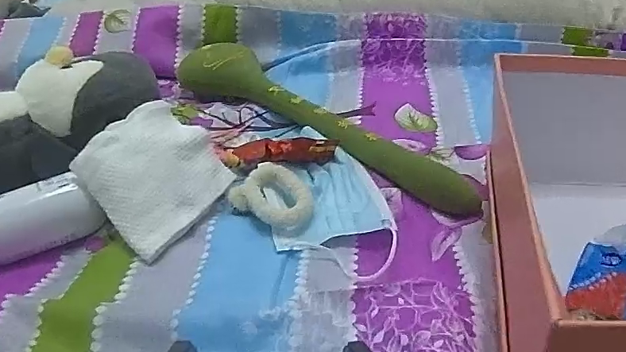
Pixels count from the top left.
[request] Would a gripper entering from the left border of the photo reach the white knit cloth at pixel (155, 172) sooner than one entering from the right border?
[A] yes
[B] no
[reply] [A]
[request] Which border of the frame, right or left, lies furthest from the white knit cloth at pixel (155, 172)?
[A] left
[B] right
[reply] [B]
